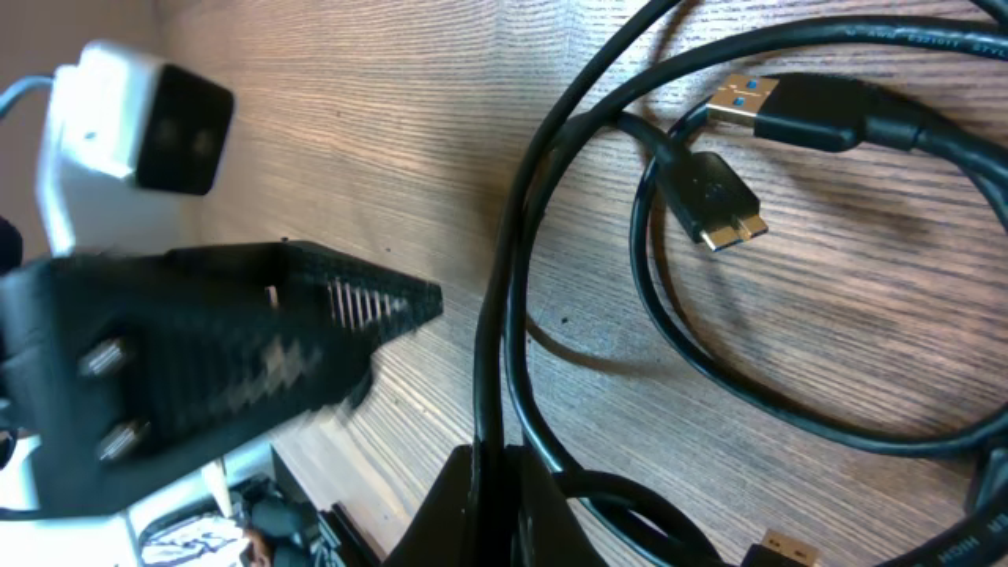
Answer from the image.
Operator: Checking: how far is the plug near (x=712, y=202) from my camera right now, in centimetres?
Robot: 12.4 centimeters
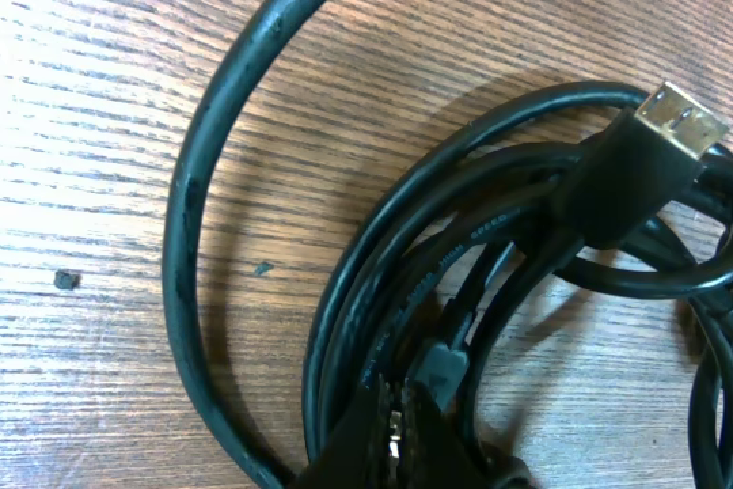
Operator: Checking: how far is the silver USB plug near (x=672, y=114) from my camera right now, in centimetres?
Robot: 6.7 centimeters
